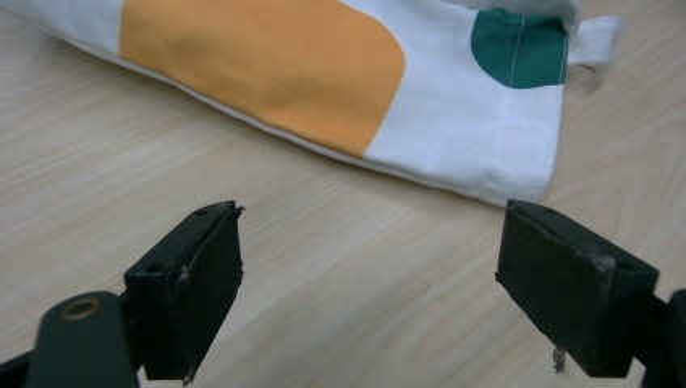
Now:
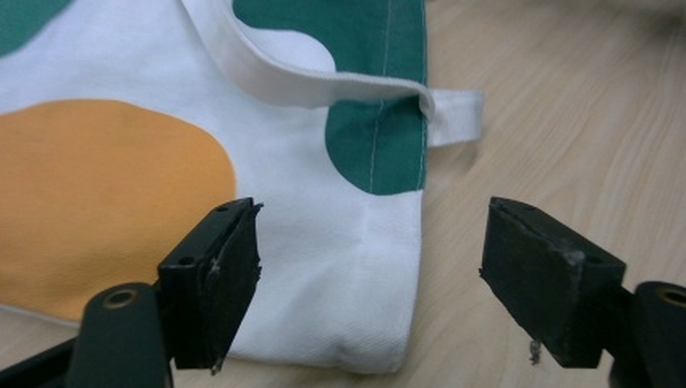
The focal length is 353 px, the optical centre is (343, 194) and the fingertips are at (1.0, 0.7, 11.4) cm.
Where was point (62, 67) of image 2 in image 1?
out of view
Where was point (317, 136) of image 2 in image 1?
[465, 38]
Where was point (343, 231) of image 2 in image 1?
[487, 107]
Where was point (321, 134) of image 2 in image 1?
[467, 37]
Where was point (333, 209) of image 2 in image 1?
[479, 94]
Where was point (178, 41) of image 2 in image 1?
out of view
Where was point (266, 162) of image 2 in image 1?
[423, 49]
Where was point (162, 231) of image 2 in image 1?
[351, 73]
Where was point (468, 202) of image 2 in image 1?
[589, 116]
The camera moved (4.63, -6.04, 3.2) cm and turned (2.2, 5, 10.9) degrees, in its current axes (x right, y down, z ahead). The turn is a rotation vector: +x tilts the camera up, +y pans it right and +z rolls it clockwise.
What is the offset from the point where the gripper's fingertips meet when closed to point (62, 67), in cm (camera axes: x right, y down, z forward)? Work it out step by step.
In image 1: out of view, so can't triangulate
Depth ≈ 18.3 cm
Right of the camera ≈ -14.8 cm
Down from the camera ≈ -6.7 cm
Offset = (right, down, depth) - fingertips = (-14.8, -6.7, 18.3) - (1.0, 0.7, 11.4) = (-15.8, -7.4, 6.9) cm
If I closed now, would that point be between the fingertips? no
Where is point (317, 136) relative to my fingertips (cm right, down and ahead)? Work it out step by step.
In image 1: (465, 38)
Lens distortion: small
With the camera's turn undone = (465, 38) rotated by (-2.2, -5, -10.9) degrees = (401, 41)
Shift in y = 41 - 136 = -95 px
Pixels from centre = 41 - 194 = -153 px
Depth = (focal length · move down - pixels from centre · move ahead) / shift = (353 · (-6.04) - (-153) · 3.2) / (-95) = (-2132.12 - (-489.6)) / (-95) = -1642.52 / (-95) = 17.3 cm
Right of the camera = (x - centre x) · depth / focal length = (317 - 343) · 17.3 / 353 = -1.3 cm
Down from the camera = (y - centre y) · depth / focal length = (136 - 194) · 17.3 / 353 = -2.8 cm
Offset = (right, down, depth) - fingertips = (-1.3, -2.8, 17.3) - (1.0, 0.7, 11.4) = (-2.3, -3.5, 5.9) cm
If I closed now, would that point be between the fingertips? no
